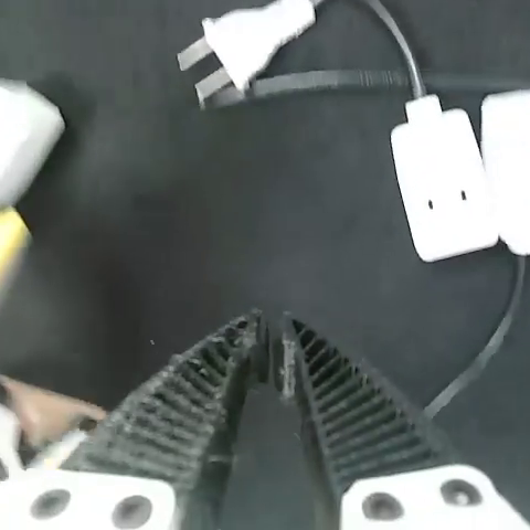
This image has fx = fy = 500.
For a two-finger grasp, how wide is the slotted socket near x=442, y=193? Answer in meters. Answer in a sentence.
The slotted socket near x=442, y=193 measures 0.030m across.
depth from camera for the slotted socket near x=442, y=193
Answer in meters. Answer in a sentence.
From the lens, the slotted socket near x=442, y=193 is about 0.182m away.
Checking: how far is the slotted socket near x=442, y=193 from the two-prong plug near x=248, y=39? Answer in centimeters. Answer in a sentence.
The slotted socket near x=442, y=193 and the two-prong plug near x=248, y=39 are 9.0cm apart.
